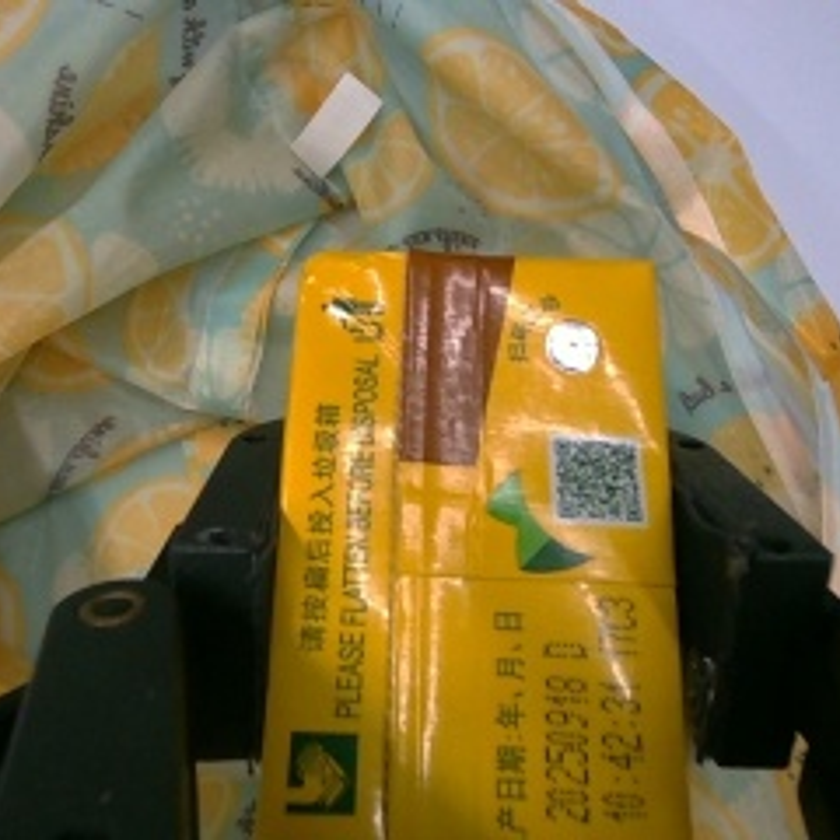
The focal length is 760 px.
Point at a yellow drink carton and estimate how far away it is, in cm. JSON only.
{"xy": [474, 719], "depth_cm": 6.2}
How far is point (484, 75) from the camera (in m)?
0.16
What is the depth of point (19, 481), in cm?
16.7
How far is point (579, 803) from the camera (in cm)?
6.0
